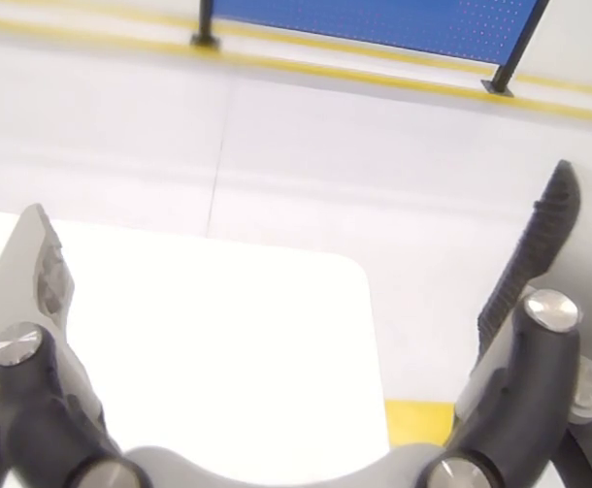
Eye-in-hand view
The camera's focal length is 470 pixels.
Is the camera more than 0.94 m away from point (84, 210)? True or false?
True
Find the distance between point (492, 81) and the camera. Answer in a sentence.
I'd estimate 2.19 m.
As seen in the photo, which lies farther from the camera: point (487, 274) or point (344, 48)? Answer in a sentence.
Point (344, 48) is more distant.
